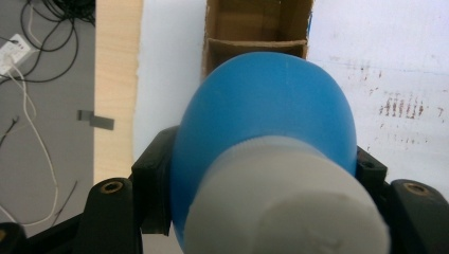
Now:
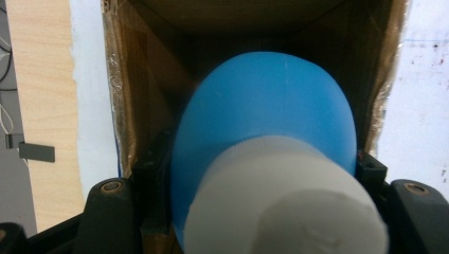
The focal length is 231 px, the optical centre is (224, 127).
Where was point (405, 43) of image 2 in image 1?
[343, 66]
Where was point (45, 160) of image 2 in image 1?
[106, 128]
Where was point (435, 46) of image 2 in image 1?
[362, 69]
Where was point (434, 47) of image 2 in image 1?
[361, 69]
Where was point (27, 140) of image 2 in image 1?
[95, 113]
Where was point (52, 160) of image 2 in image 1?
[111, 128]
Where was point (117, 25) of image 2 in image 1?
[208, 56]
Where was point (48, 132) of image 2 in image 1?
[111, 109]
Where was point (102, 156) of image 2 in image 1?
[149, 126]
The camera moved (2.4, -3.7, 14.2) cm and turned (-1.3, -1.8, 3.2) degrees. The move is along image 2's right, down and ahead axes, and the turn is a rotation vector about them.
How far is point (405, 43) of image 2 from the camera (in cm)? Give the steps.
Same point in image 1: (343, 66)
Lens distortion: small
Corrected for the turn = (343, 66) rotated by (1.3, 1.8, -3.2) degrees = (349, 52)
Shift in x = 349 − 405 = -56 px
Pixels from centre = 349 − 224 = 125 px
Depth = (focal length × move right − pixels from centre × move ahead) / shift = (231 × 2.4 − 125 × 14.2) / (-56) = (554.4 − 1775) / (-56) = -1220.6 / (-56) = 21.8 cm
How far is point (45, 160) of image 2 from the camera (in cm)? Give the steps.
Same point in image 1: (106, 128)
Lens distortion: small
Corrected for the turn = (106, 128) rotated by (1.3, 1.8, -3.2) degrees = (115, 129)
Shift in x = 115 − 45 = 70 px
Pixels from centre = 115 − 224 = -109 px
Depth = (focal length × move right − pixels from centre × move ahead) / shift = (231 × 2.4 − (-109) × 14.2) / 70 = (554.4 − (-1547.8)) / 70 = 2102.2 / 70 = 30.0 cm
